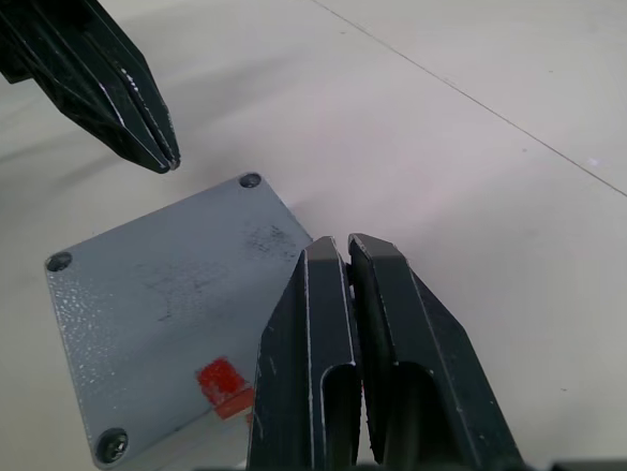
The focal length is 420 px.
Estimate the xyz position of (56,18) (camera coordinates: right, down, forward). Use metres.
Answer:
(-0.077, -0.065, 0.122)

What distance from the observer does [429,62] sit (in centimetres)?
32.7

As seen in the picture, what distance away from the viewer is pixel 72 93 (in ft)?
0.404

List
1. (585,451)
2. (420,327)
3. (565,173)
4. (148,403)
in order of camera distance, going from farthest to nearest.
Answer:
(565,173) → (585,451) → (148,403) → (420,327)

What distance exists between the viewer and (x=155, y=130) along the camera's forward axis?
13.5 centimetres

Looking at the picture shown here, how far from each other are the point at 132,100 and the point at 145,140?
1.3 centimetres

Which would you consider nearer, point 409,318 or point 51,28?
point 409,318

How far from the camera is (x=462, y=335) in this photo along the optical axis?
2.62 inches

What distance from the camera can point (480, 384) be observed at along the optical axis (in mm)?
61

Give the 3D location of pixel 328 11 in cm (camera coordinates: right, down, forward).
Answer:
(1.4, -20.4, 38.2)

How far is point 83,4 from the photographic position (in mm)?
125

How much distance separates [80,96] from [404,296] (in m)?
0.113

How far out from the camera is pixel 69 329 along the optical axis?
0.357 feet

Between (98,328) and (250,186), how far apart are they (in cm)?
6.5

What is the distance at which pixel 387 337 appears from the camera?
2.53 inches

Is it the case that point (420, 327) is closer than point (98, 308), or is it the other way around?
point (420, 327)

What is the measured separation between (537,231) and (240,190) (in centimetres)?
16.1

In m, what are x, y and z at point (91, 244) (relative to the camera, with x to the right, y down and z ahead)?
(-0.069, 0.003, 0.127)

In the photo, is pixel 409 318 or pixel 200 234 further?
pixel 200 234

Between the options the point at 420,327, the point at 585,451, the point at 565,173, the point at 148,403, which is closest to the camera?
the point at 420,327

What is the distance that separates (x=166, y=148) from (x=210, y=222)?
0.030m

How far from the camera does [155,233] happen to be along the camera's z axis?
13.1cm
